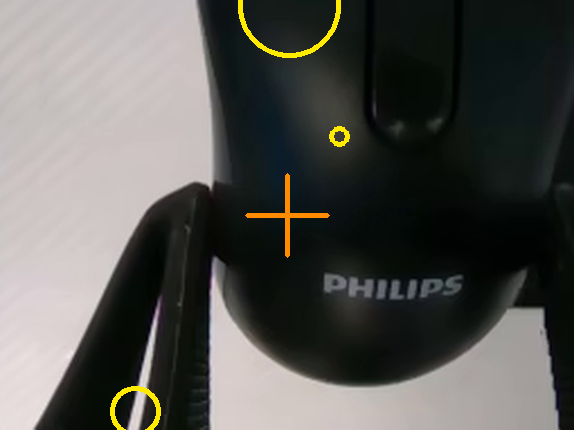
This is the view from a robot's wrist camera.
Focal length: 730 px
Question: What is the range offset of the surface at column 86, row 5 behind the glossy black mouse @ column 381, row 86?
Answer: 0.101m

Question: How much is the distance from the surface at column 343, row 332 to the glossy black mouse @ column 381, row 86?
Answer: 0.038m

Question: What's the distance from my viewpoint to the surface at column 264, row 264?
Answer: 0.110m

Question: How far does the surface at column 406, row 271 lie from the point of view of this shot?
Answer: 0.103m

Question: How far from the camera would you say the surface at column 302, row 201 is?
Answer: 0.101m

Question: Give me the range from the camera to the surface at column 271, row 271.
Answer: 0.109m

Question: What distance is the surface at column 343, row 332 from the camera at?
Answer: 0.109m

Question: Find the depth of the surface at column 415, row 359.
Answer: 0.113m

